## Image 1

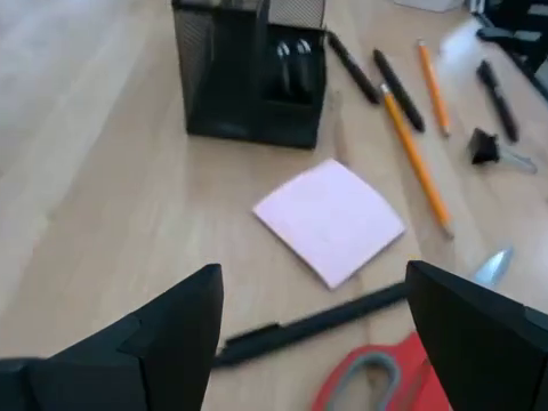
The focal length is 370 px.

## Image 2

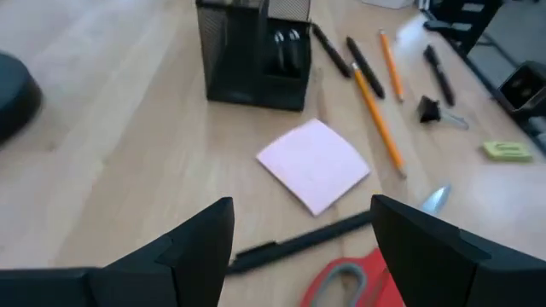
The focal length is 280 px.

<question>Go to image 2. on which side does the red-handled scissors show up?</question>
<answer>right</answer>
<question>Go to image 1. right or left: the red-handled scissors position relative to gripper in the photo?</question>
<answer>right</answer>
